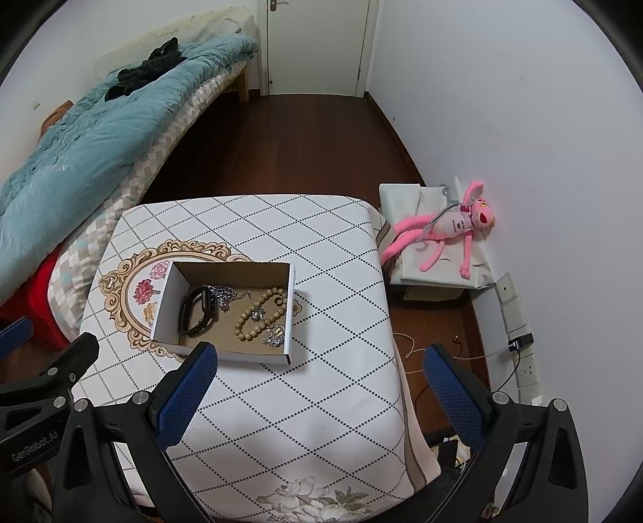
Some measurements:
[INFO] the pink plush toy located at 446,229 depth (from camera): 0.735 m
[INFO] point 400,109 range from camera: 1.235 m
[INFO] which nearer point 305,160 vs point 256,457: point 256,457
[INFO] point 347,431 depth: 0.279 m
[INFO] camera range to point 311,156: 1.292 m
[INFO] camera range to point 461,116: 0.701 m
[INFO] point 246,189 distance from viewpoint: 1.124 m
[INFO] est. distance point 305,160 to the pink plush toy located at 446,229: 0.867 m
